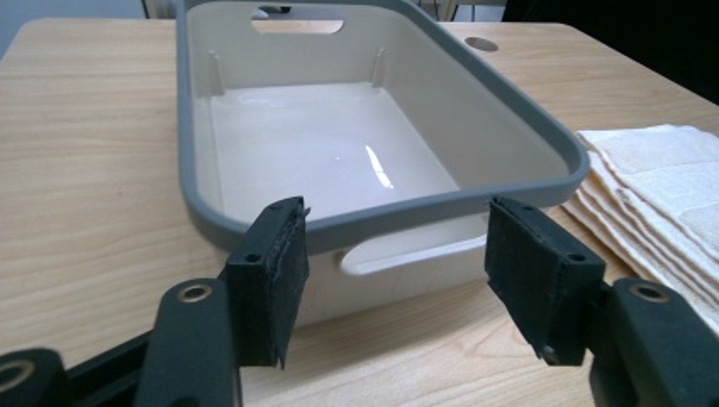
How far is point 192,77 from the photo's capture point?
0.21m

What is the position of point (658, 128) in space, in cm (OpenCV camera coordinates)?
(26.8, -6.8, 32.7)

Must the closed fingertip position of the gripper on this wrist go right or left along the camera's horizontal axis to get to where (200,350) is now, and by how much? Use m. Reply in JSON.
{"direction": "left", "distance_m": 0.033}

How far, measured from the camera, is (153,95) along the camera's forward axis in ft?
1.08

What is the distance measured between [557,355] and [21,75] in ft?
1.46

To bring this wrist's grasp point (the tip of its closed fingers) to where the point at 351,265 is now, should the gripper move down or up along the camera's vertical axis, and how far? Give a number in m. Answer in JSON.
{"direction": "down", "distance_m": 0.020}

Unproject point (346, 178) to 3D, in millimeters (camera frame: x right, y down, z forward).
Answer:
(-10, -19, 281)

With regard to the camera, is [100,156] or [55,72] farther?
[55,72]

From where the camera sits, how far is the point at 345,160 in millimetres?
296

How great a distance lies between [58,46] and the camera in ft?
1.20

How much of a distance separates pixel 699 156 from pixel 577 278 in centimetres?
33.8

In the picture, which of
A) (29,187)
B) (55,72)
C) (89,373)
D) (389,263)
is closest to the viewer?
(89,373)

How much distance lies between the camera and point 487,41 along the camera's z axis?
0.54 metres

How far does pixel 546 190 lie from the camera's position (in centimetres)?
17.0

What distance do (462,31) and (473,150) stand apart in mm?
375

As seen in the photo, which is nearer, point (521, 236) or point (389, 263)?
point (521, 236)

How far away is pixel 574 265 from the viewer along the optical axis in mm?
69

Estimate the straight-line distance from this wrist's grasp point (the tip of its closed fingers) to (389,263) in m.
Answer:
0.06

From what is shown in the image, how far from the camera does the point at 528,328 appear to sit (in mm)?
82

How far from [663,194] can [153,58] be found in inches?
18.30

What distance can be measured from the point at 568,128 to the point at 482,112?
0.19 m

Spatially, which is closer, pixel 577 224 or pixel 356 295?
pixel 356 295

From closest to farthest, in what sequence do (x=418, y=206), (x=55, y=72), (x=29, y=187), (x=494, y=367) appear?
(x=418, y=206) → (x=494, y=367) → (x=29, y=187) → (x=55, y=72)

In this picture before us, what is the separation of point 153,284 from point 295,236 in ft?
0.50

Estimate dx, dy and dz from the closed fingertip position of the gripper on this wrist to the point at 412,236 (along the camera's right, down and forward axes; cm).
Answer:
(2.6, 1.5, 13.5)

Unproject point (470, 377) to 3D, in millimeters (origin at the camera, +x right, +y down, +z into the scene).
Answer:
(57, 90, 189)

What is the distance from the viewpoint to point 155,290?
0.656 ft
